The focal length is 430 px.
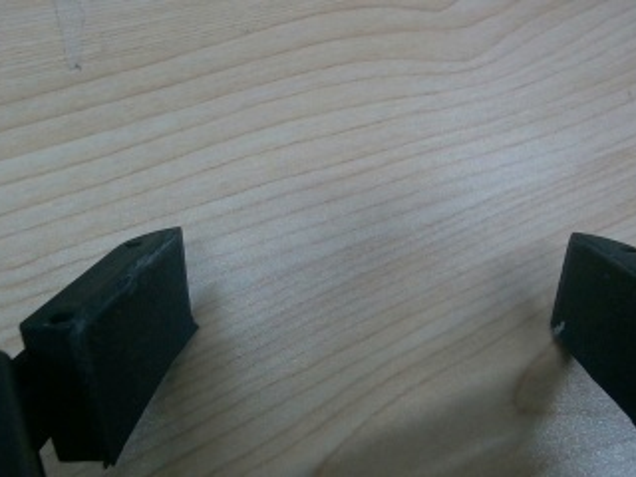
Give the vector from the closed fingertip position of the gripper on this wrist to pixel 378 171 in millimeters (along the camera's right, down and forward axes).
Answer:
(4, -26, 6)

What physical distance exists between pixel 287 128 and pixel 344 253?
43 millimetres

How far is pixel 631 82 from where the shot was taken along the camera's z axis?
5.20 inches

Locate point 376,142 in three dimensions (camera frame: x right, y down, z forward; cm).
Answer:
(1.7, -2.8, 12.4)

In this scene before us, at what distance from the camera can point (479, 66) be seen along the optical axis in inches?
5.35

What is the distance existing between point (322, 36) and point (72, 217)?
0.095 meters

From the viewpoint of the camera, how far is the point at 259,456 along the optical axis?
8.9cm

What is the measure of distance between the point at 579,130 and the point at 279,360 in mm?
108

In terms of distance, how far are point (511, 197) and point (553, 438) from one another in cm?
5.9

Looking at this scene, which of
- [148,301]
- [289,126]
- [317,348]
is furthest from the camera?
[289,126]

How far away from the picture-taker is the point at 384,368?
3.80 inches

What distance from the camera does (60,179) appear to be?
0.120 m

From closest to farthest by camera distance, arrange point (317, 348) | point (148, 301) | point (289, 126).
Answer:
point (148, 301)
point (317, 348)
point (289, 126)

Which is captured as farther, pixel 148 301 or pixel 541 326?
pixel 541 326

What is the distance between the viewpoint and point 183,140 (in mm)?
125

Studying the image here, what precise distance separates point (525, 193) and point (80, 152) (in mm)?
125

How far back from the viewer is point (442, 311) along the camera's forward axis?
4.01 inches

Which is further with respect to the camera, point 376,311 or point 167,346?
point 376,311

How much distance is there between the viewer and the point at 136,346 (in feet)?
0.235

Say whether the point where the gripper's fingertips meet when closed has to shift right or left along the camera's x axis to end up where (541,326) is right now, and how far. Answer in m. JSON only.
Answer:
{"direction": "right", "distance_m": 0.039}

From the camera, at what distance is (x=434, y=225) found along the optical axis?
0.366 feet

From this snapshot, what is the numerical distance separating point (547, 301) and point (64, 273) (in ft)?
0.389

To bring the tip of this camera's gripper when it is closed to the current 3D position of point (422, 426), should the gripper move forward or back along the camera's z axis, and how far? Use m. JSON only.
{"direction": "back", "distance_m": 0.022}

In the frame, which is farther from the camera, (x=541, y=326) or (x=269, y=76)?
(x=269, y=76)

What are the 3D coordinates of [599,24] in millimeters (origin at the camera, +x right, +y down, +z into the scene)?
(96, -73, 143)

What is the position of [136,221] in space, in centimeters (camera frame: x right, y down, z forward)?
(-4.7, -0.4, 11.4)

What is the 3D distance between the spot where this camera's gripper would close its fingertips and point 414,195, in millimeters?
23
